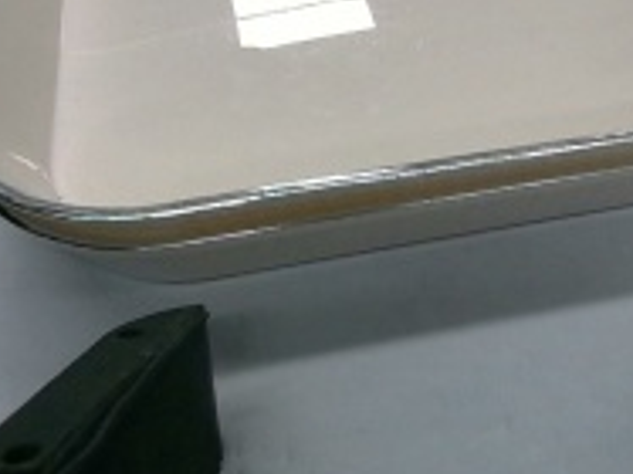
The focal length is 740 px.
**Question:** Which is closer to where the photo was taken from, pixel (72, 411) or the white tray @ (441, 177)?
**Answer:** Pixel (72, 411)

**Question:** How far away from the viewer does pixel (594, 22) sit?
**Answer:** 13.9 cm

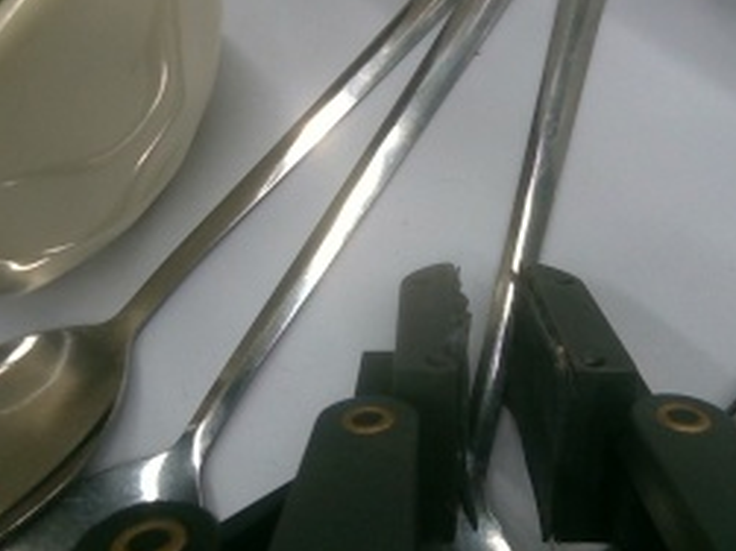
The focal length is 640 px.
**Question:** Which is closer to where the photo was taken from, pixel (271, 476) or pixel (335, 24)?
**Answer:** Pixel (271, 476)

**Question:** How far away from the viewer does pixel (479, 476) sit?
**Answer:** 8.7 cm

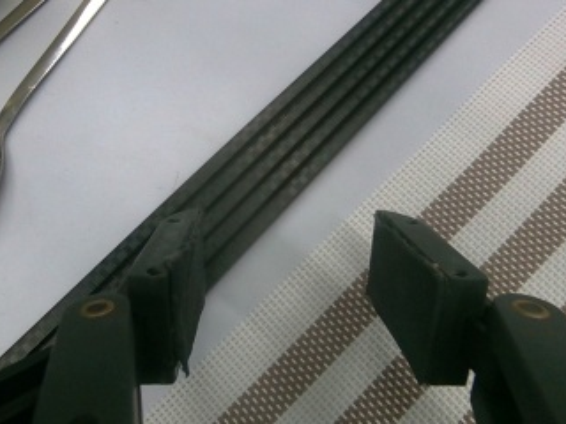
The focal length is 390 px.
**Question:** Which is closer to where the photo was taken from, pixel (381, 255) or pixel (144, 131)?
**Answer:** Pixel (381, 255)

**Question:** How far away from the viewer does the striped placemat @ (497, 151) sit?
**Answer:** 12.5 cm

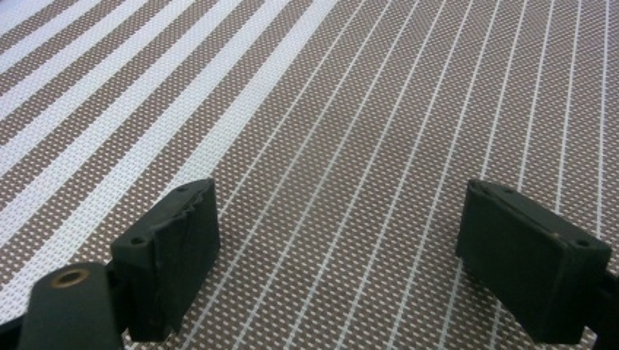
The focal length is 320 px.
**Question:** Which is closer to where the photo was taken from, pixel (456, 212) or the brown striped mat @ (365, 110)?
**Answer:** Pixel (456, 212)

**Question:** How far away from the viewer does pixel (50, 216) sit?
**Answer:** 10.7 cm

